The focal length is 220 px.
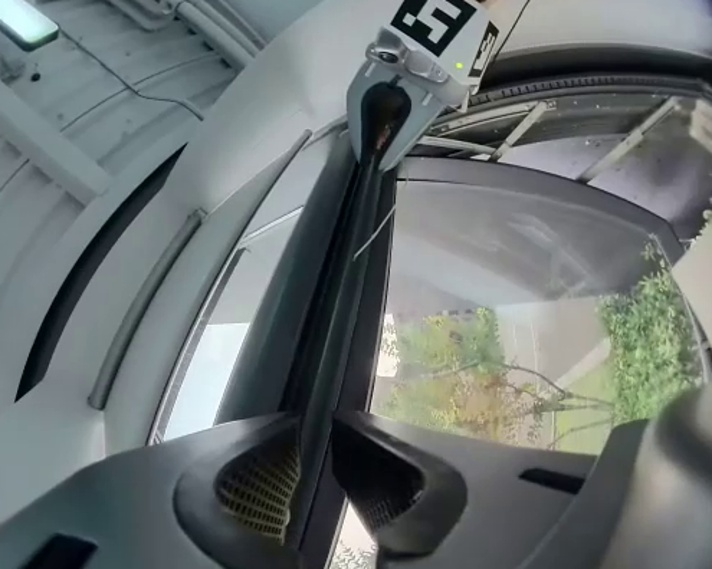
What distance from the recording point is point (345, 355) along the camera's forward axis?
17.5cm

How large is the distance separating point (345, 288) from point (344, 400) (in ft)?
0.326

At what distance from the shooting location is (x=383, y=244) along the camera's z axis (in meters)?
0.276

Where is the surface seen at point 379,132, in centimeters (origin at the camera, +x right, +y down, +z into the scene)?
(3.0, -17.5, 22.9)

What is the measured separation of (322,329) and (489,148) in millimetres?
467

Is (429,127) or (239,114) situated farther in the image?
(239,114)

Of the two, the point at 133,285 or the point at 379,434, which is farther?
the point at 133,285

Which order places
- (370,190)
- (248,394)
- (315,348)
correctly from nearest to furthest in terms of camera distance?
(248,394) → (315,348) → (370,190)

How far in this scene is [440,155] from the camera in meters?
0.395

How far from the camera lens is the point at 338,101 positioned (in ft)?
1.276

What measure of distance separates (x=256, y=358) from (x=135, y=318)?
2.096ft

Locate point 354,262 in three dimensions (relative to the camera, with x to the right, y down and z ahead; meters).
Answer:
(-0.001, -0.022, 0.218)

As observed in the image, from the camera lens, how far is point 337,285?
200 millimetres

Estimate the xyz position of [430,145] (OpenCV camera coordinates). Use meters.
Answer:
(0.151, -0.272, 0.391)

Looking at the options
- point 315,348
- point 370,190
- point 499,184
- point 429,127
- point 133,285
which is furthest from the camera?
point 133,285

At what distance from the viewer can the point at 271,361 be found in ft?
0.500

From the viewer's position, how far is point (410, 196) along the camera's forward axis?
425 mm

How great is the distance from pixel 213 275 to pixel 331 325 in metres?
0.143

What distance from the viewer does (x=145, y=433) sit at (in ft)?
0.371

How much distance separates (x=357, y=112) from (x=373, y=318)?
0.223 m

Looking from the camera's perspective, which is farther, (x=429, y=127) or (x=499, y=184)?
(x=499, y=184)

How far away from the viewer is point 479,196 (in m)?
0.417

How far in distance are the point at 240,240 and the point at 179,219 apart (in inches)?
26.32
